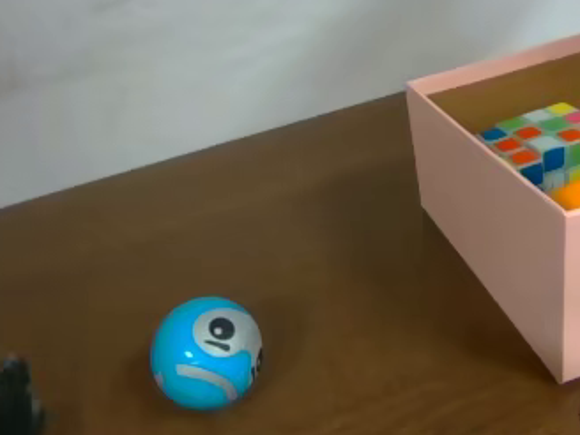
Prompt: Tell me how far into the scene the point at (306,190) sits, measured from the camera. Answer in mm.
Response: Depth: 501 mm.

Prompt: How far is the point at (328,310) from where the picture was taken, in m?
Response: Looks like 0.369 m.

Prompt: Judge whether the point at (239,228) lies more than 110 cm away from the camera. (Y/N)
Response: N

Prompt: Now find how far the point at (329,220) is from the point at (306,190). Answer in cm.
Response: Just about 5.7 cm.

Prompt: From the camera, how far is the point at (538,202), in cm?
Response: Roughly 24.2 cm from the viewpoint.

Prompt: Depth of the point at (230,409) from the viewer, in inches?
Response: I'd estimate 12.6 in.

